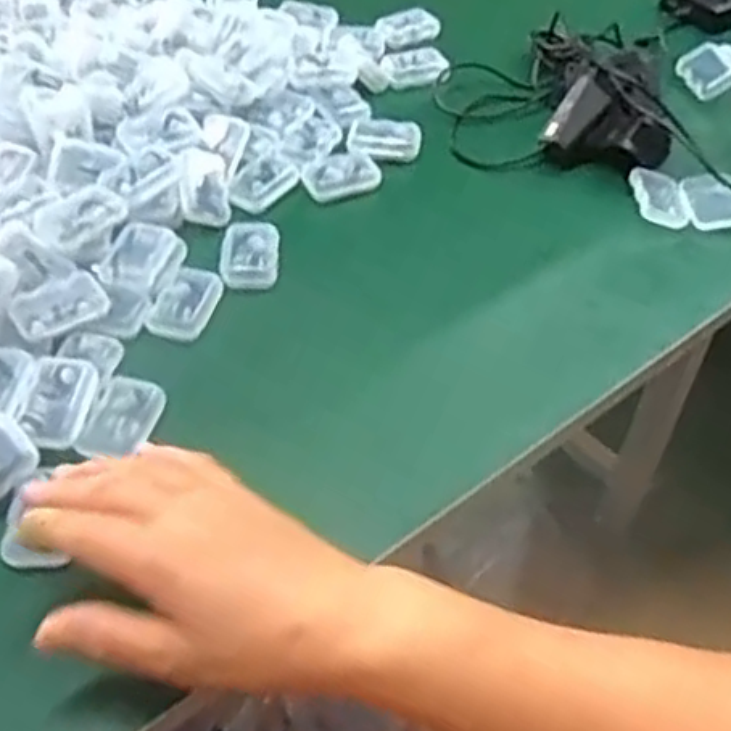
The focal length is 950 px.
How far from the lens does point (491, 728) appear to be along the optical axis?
42.3 centimetres

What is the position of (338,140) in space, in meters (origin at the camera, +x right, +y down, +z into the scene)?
(-0.021, -0.173, 0.729)

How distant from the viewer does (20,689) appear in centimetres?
50.6

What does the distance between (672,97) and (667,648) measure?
0.529m

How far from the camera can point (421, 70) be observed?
2.618ft

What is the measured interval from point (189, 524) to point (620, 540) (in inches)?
37.04

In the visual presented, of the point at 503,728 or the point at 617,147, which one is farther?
the point at 617,147

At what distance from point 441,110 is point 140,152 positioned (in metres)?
0.250

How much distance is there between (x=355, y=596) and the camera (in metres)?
0.415

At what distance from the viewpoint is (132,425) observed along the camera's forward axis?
0.526 metres

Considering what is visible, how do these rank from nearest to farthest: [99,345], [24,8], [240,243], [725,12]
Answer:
[99,345] < [240,243] < [24,8] < [725,12]

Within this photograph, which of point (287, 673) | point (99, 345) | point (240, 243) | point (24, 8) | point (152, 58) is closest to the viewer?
point (287, 673)

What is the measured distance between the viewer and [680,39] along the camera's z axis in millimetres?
890

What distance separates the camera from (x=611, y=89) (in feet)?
2.344

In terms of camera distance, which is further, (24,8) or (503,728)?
(24,8)

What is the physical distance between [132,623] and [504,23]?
2.840ft

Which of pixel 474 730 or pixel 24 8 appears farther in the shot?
pixel 24 8

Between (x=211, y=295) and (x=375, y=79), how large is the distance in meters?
0.280

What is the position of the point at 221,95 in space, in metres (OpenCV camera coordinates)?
(-0.108, -0.202, 0.703)

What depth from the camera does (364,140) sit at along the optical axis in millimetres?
724

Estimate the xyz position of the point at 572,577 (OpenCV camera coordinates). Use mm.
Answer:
(264, 270, 1246)

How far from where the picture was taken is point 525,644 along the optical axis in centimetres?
43.1

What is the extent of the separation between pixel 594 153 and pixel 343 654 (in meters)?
0.458
